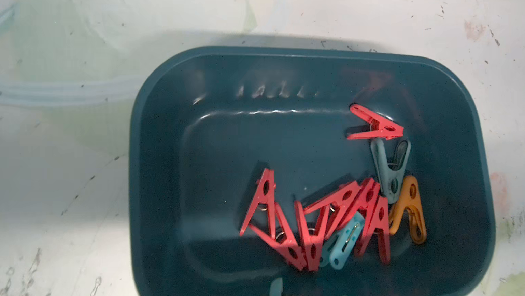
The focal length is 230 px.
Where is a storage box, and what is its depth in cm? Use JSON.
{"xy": [138, 176], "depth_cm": 12.7}
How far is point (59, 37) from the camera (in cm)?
18.7
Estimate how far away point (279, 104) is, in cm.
20.5
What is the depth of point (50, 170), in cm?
17.6
